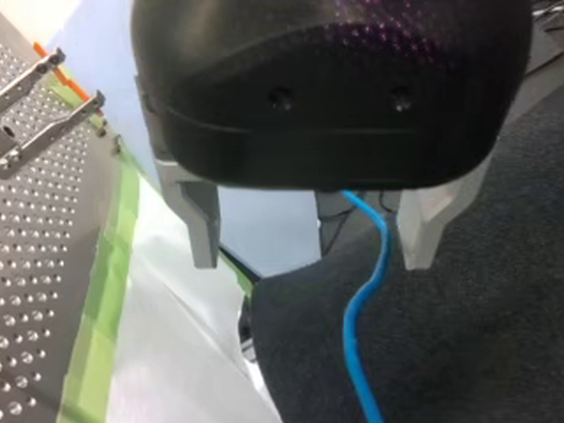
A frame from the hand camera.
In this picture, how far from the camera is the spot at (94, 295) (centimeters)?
46.1 centimetres
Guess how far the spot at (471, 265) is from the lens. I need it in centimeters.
71.7 centimetres
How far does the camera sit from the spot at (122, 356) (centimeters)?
45.0 centimetres
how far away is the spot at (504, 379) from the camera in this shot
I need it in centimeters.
63.8 centimetres
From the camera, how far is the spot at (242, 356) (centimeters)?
73.5 centimetres
